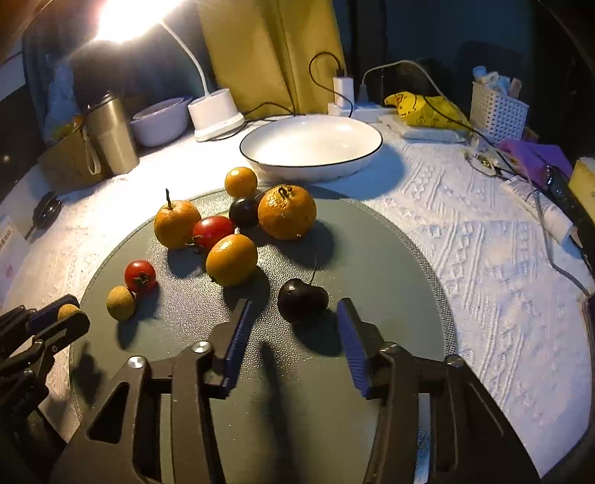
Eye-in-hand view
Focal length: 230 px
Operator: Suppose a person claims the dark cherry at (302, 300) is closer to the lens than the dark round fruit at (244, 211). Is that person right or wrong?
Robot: right
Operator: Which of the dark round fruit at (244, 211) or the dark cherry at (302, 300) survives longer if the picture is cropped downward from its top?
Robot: the dark cherry
